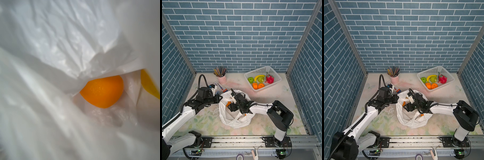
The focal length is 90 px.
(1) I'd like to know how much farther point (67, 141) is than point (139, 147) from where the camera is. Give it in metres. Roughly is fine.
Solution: Depth difference is 0.03 meters.
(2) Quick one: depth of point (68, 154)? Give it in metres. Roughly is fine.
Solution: Around 0.09 meters.
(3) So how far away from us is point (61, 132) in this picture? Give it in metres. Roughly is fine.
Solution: About 0.10 meters.
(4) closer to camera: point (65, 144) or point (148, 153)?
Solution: Going with point (148, 153).
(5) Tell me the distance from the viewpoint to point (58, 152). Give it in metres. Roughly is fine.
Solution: 0.08 meters, roughly.
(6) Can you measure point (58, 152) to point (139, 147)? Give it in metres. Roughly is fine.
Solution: Approximately 0.07 meters.
